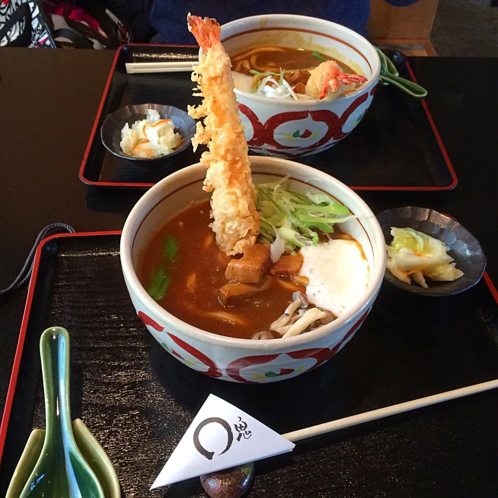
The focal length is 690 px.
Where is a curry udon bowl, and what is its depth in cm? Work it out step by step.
Location: (245, 349)
Endpoints: (122, 262), (373, 300)
Apparent size = √((373 − 122)² + (300 − 262)²) = 254 px
Physical size ≈ 17.0 cm
Distance = focal length × physical size ÷ apparent size = 690 × 17.0 ÷ 254 = 46.2 cm
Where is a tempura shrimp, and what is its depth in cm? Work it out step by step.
Location: (222, 142)
Endpoints: (201, 18), (238, 252)
Apparent size = √((238 − 201)² + (252 − 18)²) = 237 px
Physical size ≈ 17.5 cm
Distance = focal length × physical size ÷ apparent size = 690 × 17.5 ÷ 237 = 50.9 cm
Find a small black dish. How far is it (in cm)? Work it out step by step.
Location: (445, 234)
Endpoints: (388, 209), (478, 280)
Apparent size = √((478 − 388)² + (280 − 209)²) = 115 px
Physical size ≈ 10.0 cm
Distance = focal length × physical size ÷ apparent size = 690 × 10.0 ÷ 115 = 60.0 cm
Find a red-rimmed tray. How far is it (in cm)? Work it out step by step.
Location: (351, 161)
Endpoints: (97, 112), (445, 151)
Apparent size = √((445 − 97)² + (151 − 112)²) = 350 px
Physical size ≈ 36.7 cm
Distance = focal length × physical size ÷ apparent size = 690 × 36.7 ÷ 350 = 72.4 cm
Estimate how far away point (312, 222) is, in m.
0.53
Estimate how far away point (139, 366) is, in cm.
50.6
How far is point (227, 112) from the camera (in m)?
0.50
